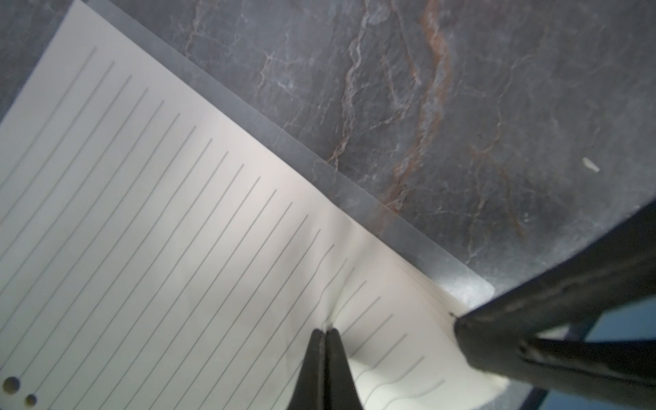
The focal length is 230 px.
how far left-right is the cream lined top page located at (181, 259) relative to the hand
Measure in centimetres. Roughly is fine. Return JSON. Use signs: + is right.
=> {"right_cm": -6}
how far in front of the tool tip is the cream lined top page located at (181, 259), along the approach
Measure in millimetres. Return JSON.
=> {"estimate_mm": 16}
